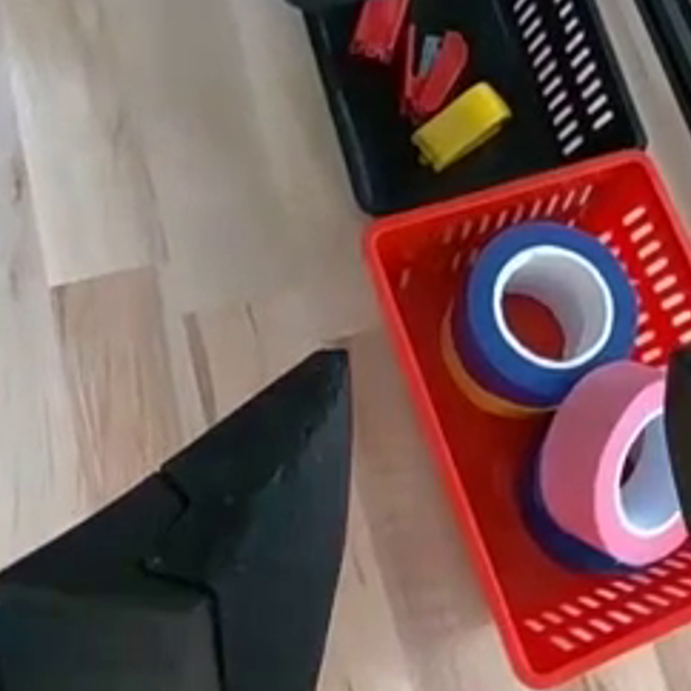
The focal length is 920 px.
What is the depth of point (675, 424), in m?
0.10
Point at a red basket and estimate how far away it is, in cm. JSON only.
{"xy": [578, 621], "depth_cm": 30.6}
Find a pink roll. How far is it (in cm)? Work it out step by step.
Pixel: (609, 506)
Edge pixels: (593, 372), (620, 561)
Size in pixels = √((620 - 593)² + (561 - 372)²) = 191 px
True size ≈ 5.9 cm
Distance from the camera = focal length · true size / size in pixels = 920 · 5.9 / 191 = 28.4 cm
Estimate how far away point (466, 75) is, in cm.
39.8
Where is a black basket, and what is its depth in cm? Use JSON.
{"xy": [521, 12], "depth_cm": 39.9}
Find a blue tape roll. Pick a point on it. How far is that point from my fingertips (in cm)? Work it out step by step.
Where the fingertips would meet: pixel (518, 382), depth ≈ 10.9 cm
Blue tape roll: pixel (546, 264), depth ≈ 32.8 cm
Ahead = object depth - fingertip depth = 32.8 - 10.9 = 21.9 cm
Right of the fingertips ≈ 3.1 cm
Down from the fingertips ≈ -0.5 cm
Total distance = √(ahead² + right² + down²) = √(21.9² + 3.1² + (-0.5)²) = 22.1 cm
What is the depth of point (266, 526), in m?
0.07
